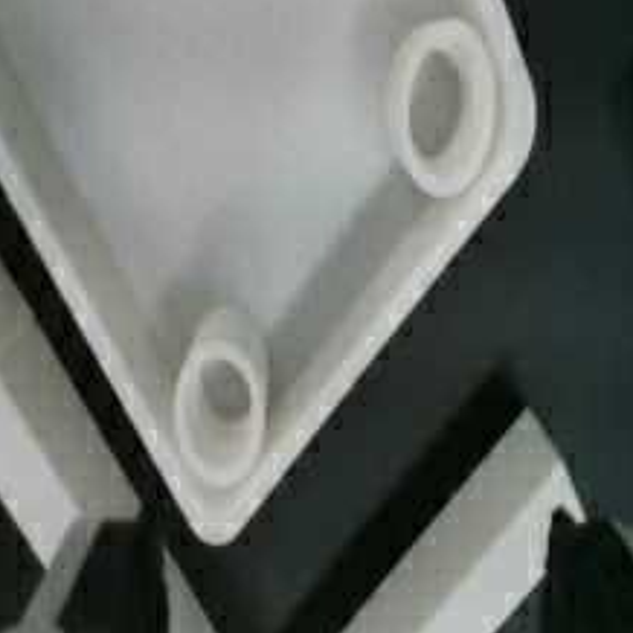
From the camera, how far is the surface at [402, 198]?
About 7.4 inches.
How far away from the viewer does the surface at [248, 94] sit?
The camera is 7.1 inches from the surface at [248, 94].
Q: distance between the white strip at [489, 527] and the surface at [21, 114]?
Around 8.0 inches, point to point.
In this picture, how far from the camera is the white strip at [489, 527]?
Roughly 7.5 inches from the viewpoint.
Which is nearer to us in this shot, the surface at [21, 114] or the surface at [524, 288]?
The surface at [21, 114], I think.
Roughly how far is the surface at [442, 291] from the surface at [457, 79] in the actual scene?
Approximately 2.0 inches.
So how far is the surface at [599, 248] from the surface at [248, 94]?
6.0 inches
